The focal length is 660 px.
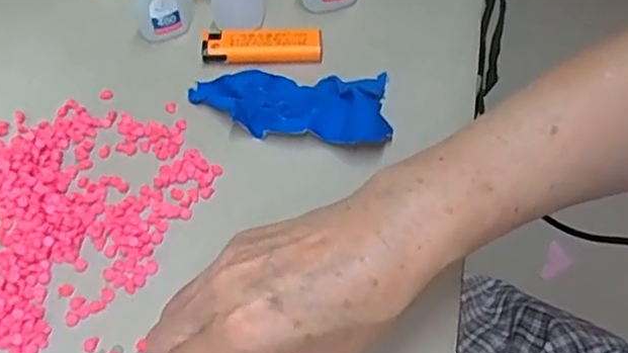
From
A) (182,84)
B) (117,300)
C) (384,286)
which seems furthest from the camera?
(182,84)

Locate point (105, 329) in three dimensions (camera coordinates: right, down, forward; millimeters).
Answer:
(-107, 78, 338)

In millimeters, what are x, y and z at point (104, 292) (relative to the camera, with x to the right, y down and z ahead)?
(-111, 61, 349)

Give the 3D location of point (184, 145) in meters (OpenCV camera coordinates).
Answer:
(-0.080, -0.019, 0.407)

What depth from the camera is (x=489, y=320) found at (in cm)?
48.4

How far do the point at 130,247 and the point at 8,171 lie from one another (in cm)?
9.1

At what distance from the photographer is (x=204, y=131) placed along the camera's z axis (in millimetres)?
412

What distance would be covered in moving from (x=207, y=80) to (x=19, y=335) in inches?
7.49

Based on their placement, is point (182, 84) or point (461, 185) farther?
point (182, 84)

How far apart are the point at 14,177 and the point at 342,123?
19.4 centimetres

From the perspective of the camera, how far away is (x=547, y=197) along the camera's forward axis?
0.992ft

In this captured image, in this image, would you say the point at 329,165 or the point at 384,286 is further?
the point at 329,165

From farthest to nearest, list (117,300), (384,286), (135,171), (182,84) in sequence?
(182,84)
(135,171)
(117,300)
(384,286)

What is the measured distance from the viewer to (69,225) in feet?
1.20

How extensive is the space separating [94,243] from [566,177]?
0.25m

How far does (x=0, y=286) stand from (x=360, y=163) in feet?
0.69

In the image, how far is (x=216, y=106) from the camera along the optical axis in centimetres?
42.0

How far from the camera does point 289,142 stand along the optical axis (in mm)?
405

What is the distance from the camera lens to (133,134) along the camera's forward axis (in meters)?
0.41

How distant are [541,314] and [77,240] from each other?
12.17 inches

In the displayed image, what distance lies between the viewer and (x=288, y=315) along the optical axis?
10.39 inches

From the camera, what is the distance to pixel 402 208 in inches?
11.20

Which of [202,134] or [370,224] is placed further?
[202,134]
